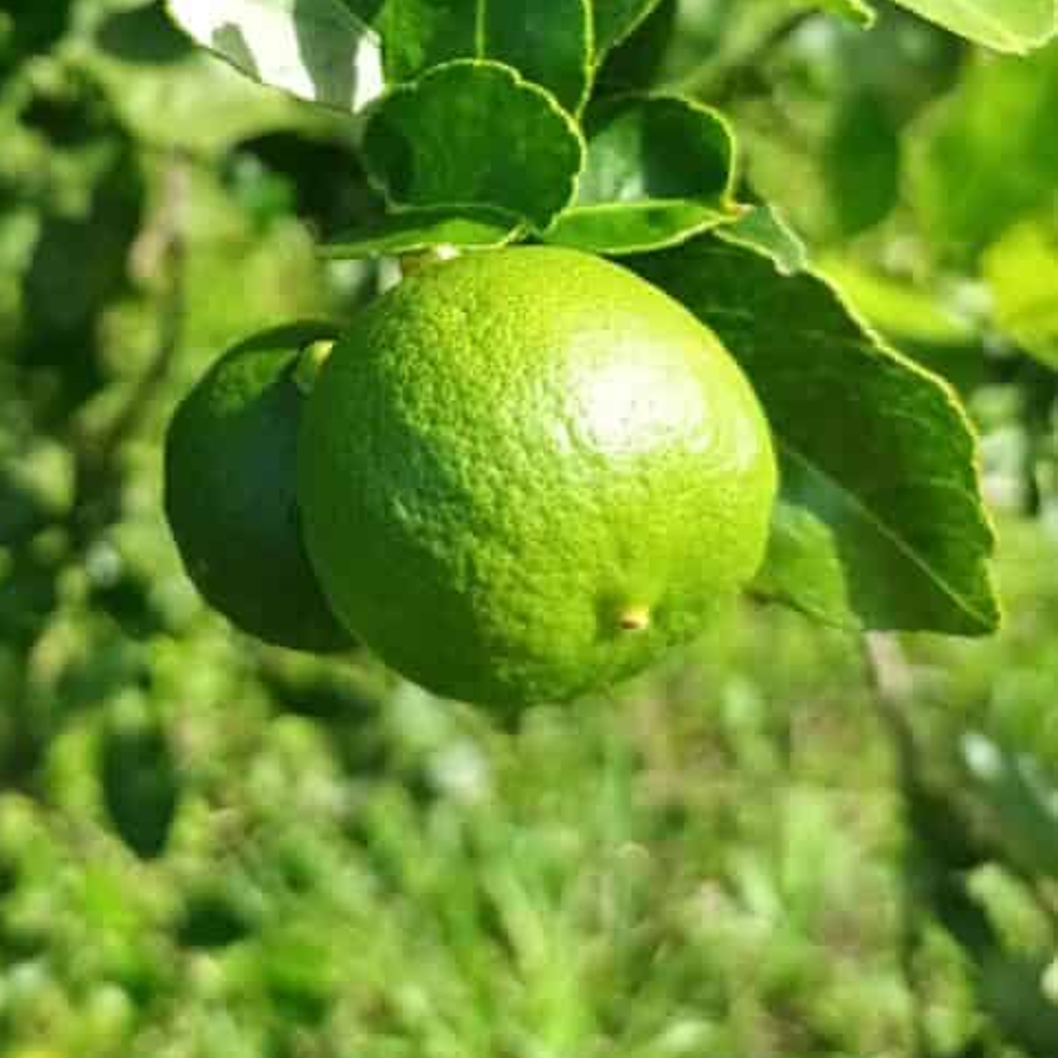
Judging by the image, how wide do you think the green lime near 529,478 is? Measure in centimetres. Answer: Approx. 5 centimetres
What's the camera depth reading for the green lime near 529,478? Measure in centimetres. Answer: Approx. 36 centimetres
